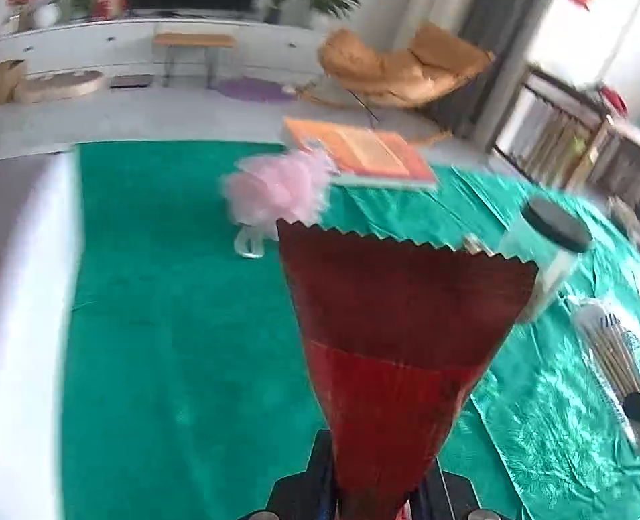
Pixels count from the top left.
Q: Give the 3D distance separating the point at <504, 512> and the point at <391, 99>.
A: 2.17m.
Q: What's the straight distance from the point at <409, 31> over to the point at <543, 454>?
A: 3.29m.
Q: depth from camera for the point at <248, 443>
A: 0.26m.
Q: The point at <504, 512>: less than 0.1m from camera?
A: No.
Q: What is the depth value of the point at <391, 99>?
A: 2.12m.
